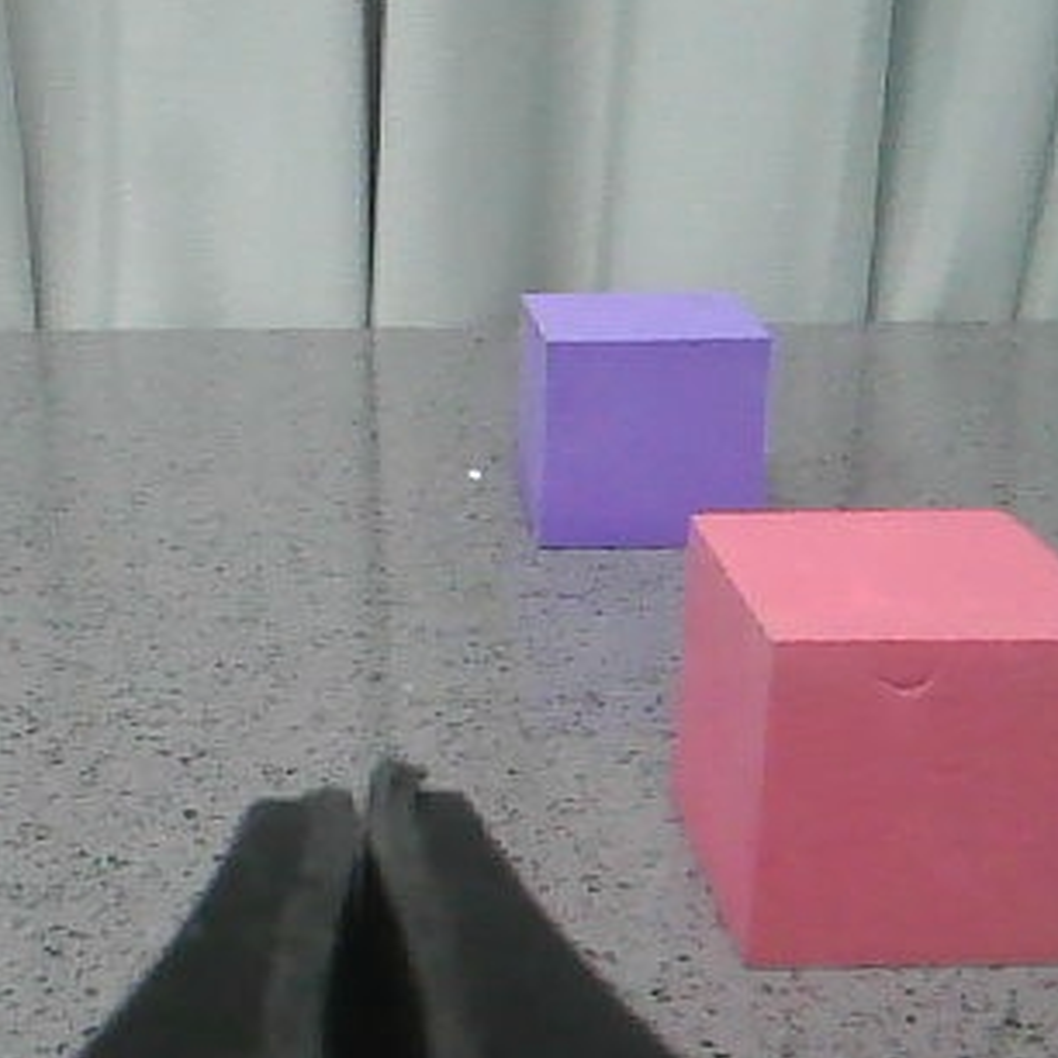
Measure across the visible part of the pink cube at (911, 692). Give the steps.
True size ≈ 8.1 cm
Opposite edges: (911, 513), (911, 962)
Apparent size = 962 - 513 = 449 px
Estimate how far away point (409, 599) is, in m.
0.438
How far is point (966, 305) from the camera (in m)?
0.717
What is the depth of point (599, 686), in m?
0.388
